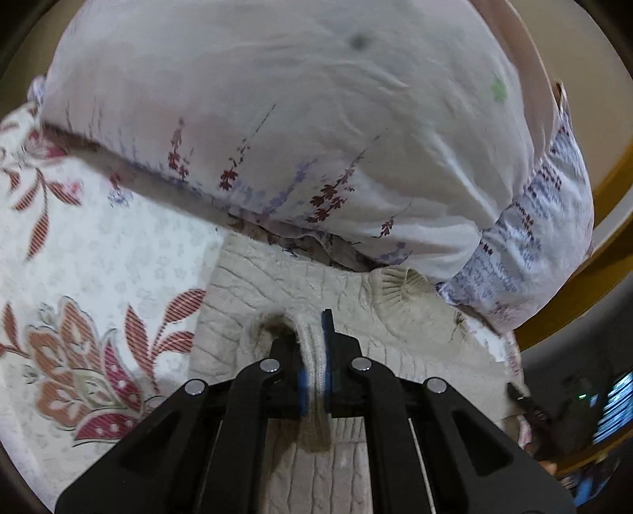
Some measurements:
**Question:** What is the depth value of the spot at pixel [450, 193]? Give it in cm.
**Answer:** 16.6

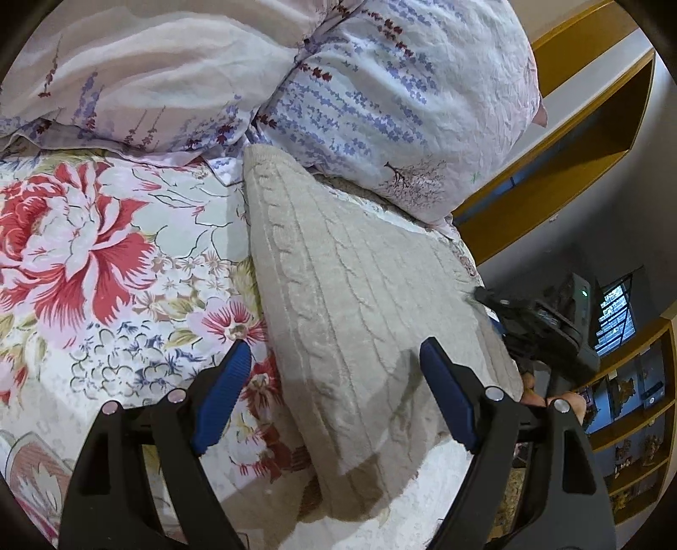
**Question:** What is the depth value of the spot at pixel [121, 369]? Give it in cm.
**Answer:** 8.1

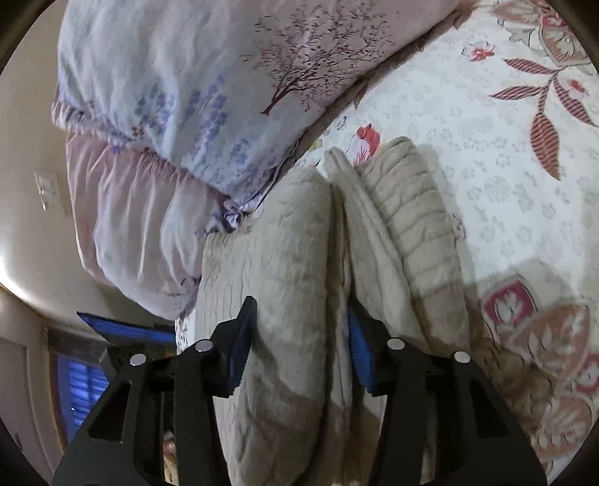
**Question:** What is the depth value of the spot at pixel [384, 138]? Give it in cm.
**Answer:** 14.3

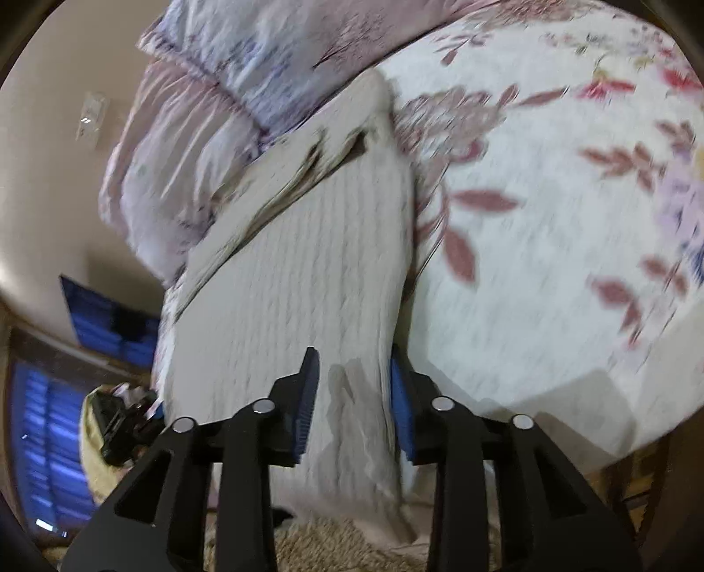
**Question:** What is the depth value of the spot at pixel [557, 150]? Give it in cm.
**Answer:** 9.3

